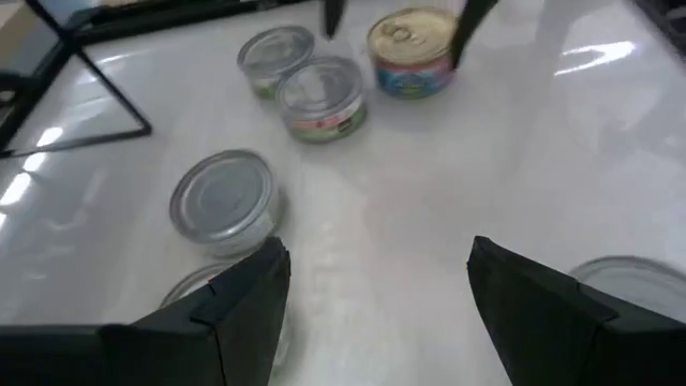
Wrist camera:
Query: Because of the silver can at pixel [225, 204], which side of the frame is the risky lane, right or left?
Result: Left.
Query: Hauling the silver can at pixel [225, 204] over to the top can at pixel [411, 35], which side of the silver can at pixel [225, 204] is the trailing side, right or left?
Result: Left.
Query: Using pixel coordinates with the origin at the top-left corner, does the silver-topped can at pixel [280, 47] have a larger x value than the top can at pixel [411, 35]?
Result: No.
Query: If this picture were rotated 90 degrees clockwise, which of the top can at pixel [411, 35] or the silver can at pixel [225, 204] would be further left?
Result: The silver can.
